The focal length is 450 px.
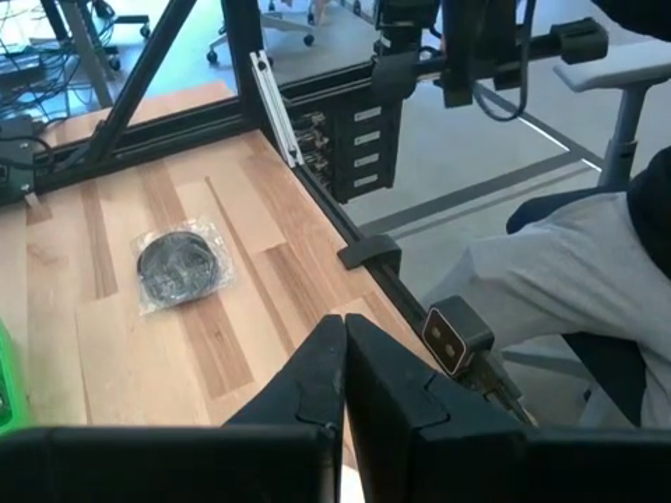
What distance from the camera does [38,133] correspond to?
2.071 ft

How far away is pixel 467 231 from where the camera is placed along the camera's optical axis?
5.476 ft

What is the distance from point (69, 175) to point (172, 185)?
13.7cm

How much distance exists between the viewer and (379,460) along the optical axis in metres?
0.07

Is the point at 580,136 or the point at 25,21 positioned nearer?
the point at 580,136

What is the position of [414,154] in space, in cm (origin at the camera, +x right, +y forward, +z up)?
(34.3, 201.8, 42.7)

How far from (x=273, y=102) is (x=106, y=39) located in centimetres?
275.5

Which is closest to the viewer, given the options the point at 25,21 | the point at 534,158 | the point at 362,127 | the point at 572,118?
the point at 362,127

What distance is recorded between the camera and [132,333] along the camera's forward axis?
1.324ft

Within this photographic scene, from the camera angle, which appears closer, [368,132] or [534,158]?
[368,132]

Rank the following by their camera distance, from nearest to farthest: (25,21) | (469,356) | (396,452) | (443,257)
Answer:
1. (396,452)
2. (469,356)
3. (443,257)
4. (25,21)

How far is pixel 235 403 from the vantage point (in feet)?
1.17

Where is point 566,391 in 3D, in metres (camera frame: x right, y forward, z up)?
(0.586, 1.177, -0.357)

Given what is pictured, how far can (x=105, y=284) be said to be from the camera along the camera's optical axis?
0.45 meters

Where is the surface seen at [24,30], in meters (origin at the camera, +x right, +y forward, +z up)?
(-1.879, 2.604, 1.340)

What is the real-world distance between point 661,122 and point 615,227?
5.380 feet

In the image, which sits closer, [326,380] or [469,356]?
[326,380]

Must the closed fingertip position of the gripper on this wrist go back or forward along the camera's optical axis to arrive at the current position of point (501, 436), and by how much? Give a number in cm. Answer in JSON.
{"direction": "back", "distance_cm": 6.9}

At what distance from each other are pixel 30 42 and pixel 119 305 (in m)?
2.84

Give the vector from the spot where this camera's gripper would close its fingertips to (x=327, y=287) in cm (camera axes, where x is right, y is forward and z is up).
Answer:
(-1.1, 32.7, -1.4)

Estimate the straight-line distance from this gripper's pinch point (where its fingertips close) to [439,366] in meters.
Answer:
0.28

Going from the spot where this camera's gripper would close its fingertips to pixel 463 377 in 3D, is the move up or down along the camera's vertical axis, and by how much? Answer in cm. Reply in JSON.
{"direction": "down", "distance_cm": 7.8}

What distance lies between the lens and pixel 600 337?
74.5cm

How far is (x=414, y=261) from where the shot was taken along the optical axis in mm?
1570

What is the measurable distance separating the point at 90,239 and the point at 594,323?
709 mm

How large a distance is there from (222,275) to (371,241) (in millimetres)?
155

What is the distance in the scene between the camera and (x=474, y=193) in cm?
181.2
